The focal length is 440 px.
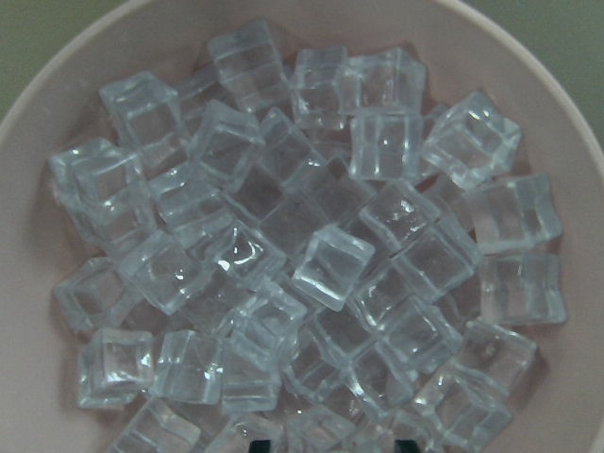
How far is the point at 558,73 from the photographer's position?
23.4cm

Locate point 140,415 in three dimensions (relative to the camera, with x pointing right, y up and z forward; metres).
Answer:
(-0.058, -0.066, 0.156)

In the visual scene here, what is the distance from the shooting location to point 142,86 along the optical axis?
5.92 inches

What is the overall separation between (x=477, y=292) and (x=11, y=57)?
25.7 centimetres

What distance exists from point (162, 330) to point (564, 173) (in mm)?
149

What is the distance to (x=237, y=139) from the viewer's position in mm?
158

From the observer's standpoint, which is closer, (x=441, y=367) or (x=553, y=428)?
(x=553, y=428)

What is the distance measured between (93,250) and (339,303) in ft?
0.309

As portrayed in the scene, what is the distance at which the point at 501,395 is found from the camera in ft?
0.504

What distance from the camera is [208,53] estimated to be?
157 mm

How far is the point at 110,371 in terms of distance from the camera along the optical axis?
15.4 centimetres

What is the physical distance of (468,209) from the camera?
0.520ft

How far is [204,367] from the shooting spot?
0.160 m

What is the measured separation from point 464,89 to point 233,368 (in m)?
0.128

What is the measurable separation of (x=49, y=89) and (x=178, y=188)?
0.051 meters

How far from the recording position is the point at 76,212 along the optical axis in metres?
0.153

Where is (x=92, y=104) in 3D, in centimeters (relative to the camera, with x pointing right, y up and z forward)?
(-7.0, 4.2, 14.7)

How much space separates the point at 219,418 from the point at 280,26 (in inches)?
5.64

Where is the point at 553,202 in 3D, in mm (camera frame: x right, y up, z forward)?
(83, 9, 145)
